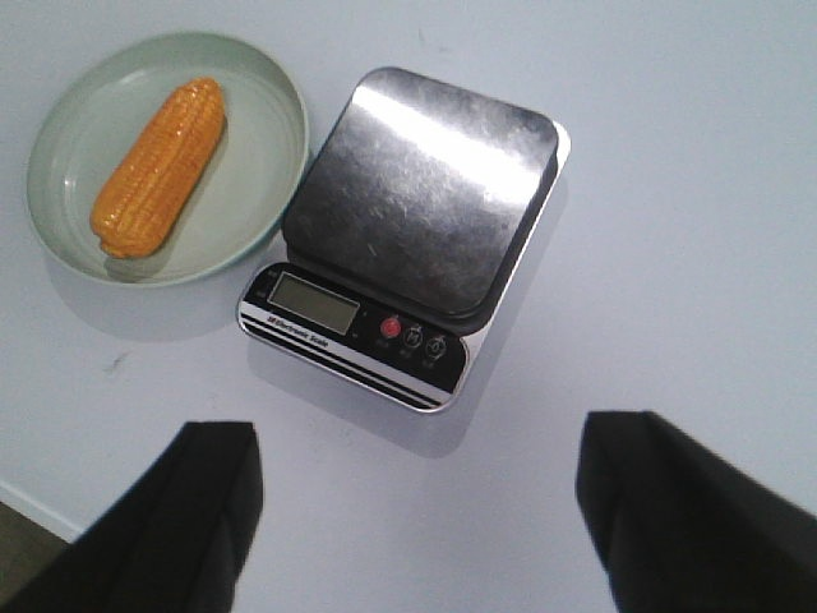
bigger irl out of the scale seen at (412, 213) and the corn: the scale
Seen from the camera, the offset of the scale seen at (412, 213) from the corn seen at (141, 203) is 17.0 cm right, 0.8 cm down and 1.6 cm back.
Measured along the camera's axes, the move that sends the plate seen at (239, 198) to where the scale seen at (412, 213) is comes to 11.8 cm right, 1.7 cm down and 5.3 cm back.
